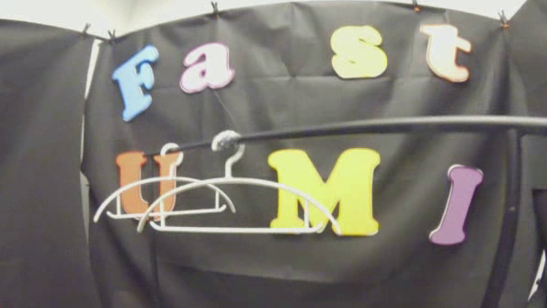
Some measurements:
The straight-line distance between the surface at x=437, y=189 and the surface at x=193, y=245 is 82.5 centimeters.
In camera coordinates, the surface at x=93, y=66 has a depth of 110.6 centimeters.
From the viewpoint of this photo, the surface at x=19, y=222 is 88.1 centimeters away.
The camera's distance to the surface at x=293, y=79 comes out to 98.4 centimeters.
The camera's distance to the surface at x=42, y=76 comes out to 99.0 centimeters.
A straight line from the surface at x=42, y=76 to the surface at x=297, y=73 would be 109.8 centimeters long.
